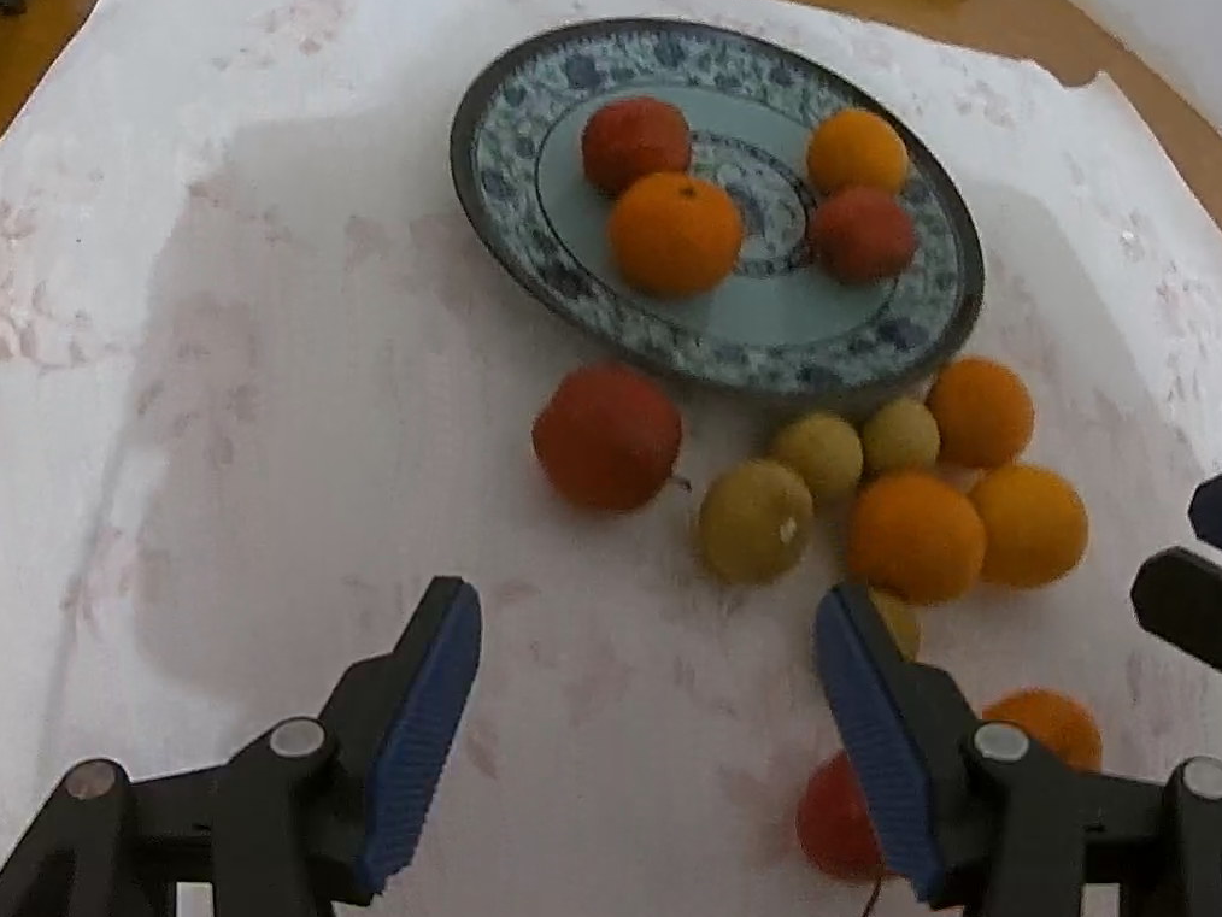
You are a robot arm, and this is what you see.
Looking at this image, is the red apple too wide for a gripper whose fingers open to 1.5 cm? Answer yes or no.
Yes.
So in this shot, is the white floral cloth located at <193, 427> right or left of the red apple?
Left.
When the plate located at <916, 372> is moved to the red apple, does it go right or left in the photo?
Left.
